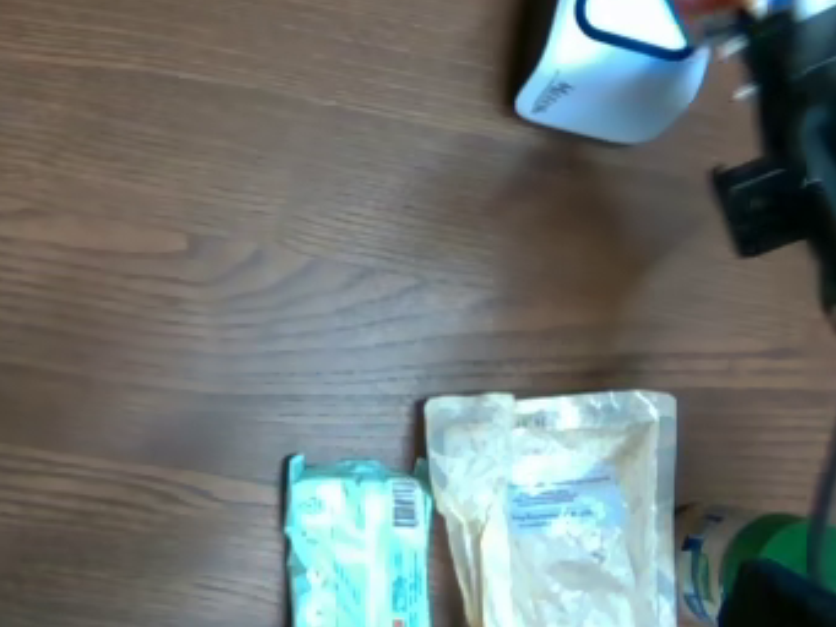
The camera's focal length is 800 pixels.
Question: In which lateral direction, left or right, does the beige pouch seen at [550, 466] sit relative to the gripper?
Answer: right

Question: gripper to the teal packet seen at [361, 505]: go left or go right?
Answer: right

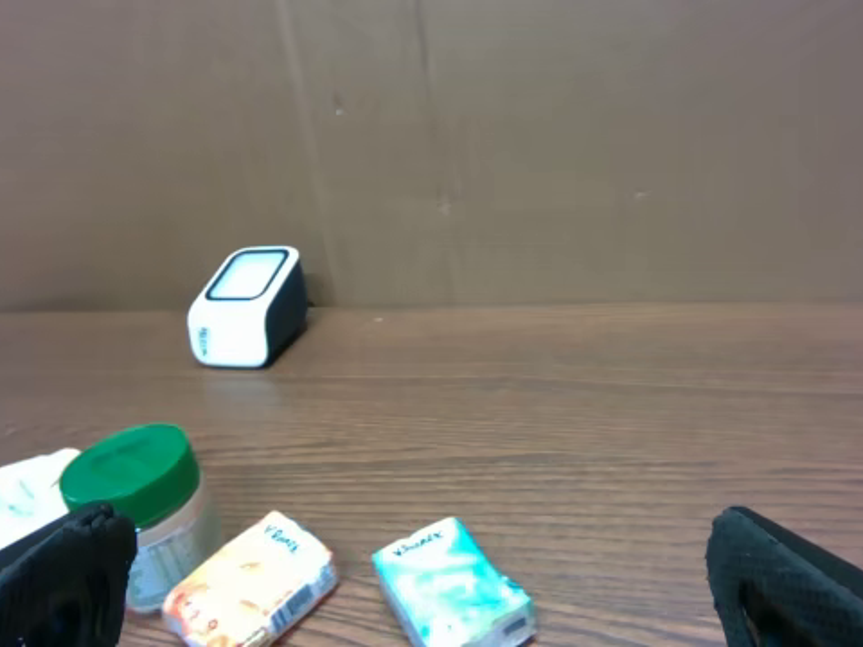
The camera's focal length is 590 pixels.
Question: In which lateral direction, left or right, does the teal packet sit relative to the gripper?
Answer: right

